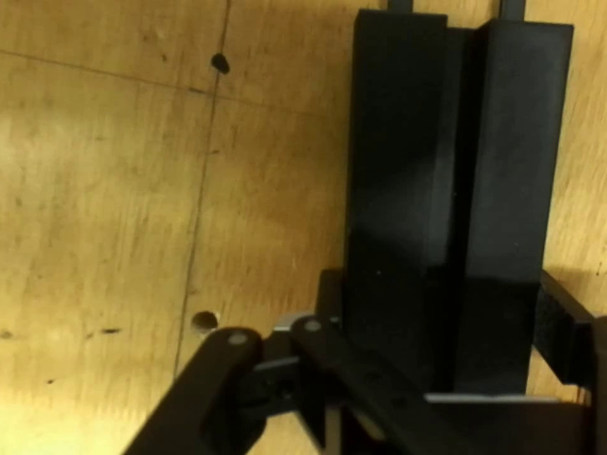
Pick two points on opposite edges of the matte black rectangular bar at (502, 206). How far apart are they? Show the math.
True span: about 2.6 cm
Opposite edges: (465, 202), (548, 211)
Span in the image = sqrt((548 - 465)^2 + (211 - 202)^2) = 83 px
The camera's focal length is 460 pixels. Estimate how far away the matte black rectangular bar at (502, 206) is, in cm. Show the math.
Depth = focal length * true span / span in the image = 460 * 2.6 / 83 = 14.4 cm
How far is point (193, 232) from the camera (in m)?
0.162
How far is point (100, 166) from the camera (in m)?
0.157
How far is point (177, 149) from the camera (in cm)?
15.7
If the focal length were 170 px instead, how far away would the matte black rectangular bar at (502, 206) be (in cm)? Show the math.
Depth = focal length * true span / span in the image = 170 * 2.6 / 83 = 5.3 cm
